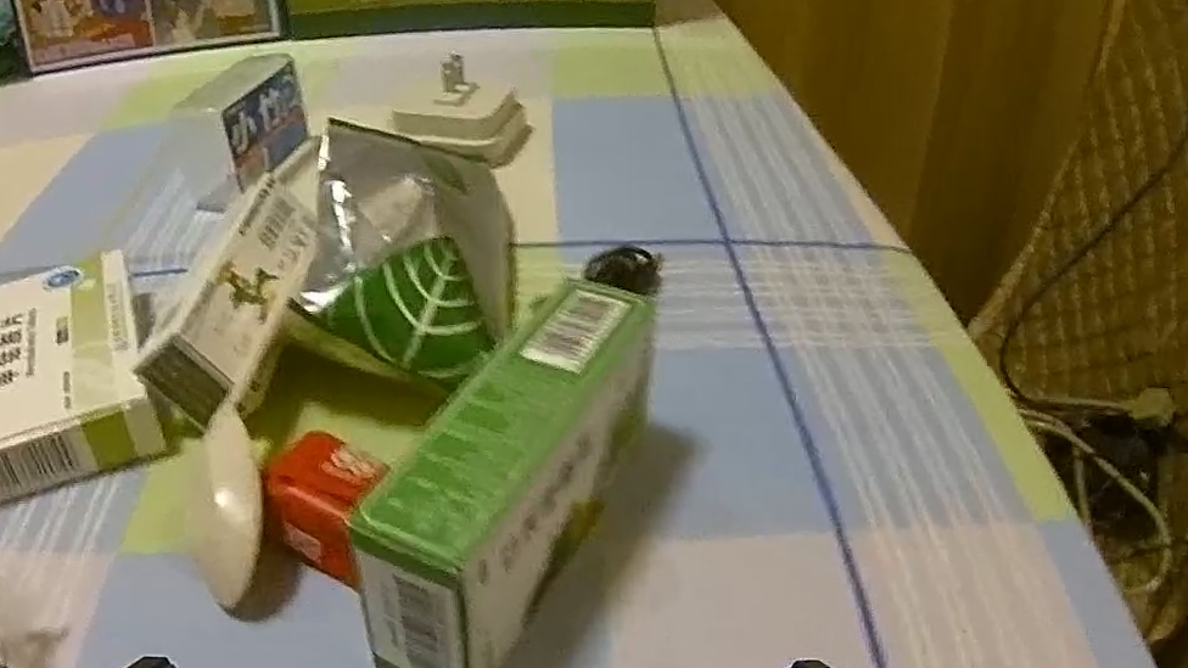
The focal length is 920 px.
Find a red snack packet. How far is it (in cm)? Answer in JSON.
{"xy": [314, 482], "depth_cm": 25.5}
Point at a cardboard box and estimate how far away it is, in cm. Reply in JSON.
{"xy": [457, 543], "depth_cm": 19.1}
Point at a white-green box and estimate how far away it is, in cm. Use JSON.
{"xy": [57, 405], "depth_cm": 28.7}
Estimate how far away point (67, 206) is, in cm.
45.3
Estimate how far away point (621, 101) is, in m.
0.51
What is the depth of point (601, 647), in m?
0.24
